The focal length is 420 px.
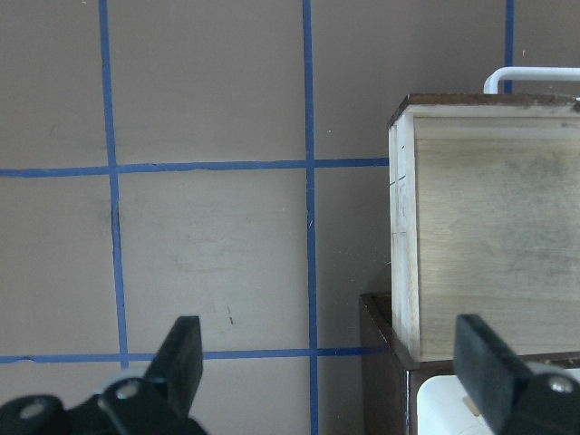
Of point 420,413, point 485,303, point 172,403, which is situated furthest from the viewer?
point 485,303

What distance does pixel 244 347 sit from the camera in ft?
1.748

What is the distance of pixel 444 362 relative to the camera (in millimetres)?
327

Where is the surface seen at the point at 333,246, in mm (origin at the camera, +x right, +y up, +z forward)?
(44, -38, 523)

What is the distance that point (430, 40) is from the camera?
504mm

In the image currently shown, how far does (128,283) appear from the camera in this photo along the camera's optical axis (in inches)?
20.67

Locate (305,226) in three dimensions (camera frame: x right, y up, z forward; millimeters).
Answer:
(10, -12, 521)

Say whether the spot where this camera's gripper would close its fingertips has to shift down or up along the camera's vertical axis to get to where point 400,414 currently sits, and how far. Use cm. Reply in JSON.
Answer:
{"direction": "down", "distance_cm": 12.2}

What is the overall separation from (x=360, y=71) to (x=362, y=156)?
0.332 ft

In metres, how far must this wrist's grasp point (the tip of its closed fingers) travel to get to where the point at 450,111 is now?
0.266

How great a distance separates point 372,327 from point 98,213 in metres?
0.352

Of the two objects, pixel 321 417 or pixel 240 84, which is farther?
pixel 321 417

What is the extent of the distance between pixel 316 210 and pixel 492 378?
1.345ft

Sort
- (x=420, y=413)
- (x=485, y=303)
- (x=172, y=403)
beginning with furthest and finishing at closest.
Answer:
(x=485, y=303) → (x=420, y=413) → (x=172, y=403)

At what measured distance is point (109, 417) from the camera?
0.089m

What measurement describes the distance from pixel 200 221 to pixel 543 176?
377mm

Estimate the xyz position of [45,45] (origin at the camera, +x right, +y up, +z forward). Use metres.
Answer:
(-0.299, 0.203, 0.501)

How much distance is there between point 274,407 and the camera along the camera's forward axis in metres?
0.539

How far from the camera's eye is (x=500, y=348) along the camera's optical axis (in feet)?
0.379

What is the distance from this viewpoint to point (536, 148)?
1.360 ft

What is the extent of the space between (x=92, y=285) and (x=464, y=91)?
51.2 cm

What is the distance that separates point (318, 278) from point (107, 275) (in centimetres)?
26.1

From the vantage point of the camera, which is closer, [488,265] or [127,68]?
[488,265]

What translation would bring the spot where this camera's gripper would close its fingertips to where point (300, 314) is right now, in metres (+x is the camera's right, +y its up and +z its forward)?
(-0.008, -0.085, 0.371)

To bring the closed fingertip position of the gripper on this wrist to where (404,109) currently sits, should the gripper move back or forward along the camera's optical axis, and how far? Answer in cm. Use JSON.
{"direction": "forward", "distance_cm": 20.4}

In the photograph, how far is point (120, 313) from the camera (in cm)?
52.8
